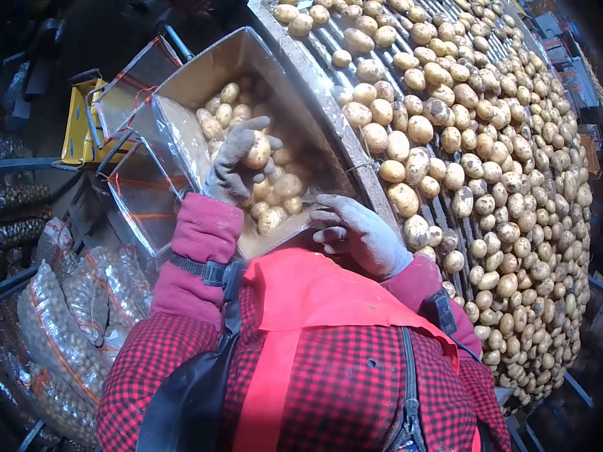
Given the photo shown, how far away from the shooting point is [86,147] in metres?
0.444

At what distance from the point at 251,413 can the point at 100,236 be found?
1580mm

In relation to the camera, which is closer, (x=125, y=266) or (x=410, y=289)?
(x=410, y=289)

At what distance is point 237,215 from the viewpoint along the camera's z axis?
0.325 meters

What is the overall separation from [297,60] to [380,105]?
0.512ft

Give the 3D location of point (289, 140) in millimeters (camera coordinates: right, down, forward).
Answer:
(-26, -193, 500)

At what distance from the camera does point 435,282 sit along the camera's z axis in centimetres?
28.4

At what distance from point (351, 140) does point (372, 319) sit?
25.8cm

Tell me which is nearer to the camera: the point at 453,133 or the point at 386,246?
the point at 386,246

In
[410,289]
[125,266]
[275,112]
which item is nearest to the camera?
[410,289]

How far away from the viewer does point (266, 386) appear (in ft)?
0.395

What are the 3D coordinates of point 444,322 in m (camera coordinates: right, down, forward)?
(0.194, 0.127, 0.249)

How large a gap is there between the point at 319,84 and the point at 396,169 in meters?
0.184

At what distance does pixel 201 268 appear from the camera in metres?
0.301

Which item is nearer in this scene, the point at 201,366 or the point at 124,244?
the point at 201,366

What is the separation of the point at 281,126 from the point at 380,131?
0.804 ft

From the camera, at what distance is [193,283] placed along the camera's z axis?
28.3cm

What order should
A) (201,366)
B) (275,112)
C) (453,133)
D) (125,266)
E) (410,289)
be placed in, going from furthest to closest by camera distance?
(125,266)
(275,112)
(453,133)
(410,289)
(201,366)

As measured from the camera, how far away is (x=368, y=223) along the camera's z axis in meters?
0.310

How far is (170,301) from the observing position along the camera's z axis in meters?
0.261

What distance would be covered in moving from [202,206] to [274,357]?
224 millimetres

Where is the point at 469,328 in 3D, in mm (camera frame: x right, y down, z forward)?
(276, 164, 275)

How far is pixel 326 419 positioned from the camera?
0.096 metres
